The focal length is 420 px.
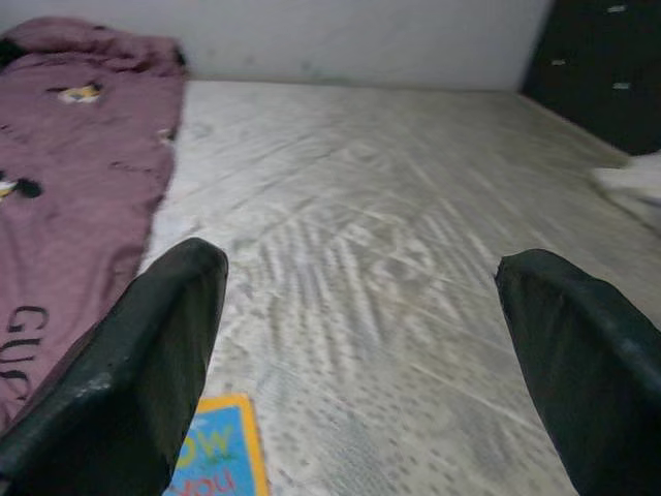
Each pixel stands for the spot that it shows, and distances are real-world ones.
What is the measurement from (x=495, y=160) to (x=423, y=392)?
796mm

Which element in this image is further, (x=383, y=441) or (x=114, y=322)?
(x=383, y=441)

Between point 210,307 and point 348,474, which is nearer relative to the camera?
point 210,307

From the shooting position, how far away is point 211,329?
0.091m

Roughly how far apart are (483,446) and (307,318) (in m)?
0.269

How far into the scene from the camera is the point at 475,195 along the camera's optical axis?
0.949m

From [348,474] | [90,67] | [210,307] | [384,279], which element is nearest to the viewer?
[210,307]

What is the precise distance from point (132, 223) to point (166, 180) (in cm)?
18.1

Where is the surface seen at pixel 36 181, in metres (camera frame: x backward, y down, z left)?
(-0.756, -0.112, 0.528)

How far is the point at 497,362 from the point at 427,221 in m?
0.336

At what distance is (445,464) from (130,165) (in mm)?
749

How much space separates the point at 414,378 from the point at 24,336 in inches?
18.41

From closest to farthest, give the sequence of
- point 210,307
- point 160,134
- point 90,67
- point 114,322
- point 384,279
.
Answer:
point 114,322 → point 210,307 → point 384,279 → point 160,134 → point 90,67

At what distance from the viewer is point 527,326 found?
9.1 centimetres

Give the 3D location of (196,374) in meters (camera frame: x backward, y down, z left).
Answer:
(-0.083, 0.026, 0.026)

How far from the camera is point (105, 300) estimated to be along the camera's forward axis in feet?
1.786

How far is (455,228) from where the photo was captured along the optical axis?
827mm

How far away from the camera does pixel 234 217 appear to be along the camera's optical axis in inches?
30.66

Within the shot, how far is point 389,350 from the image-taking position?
568mm

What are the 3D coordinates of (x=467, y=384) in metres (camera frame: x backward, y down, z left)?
(-0.537, 0.179, -0.173)

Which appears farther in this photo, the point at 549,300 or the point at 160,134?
the point at 160,134

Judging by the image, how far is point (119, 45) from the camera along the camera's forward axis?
3.913ft

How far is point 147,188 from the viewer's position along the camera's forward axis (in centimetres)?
78.1
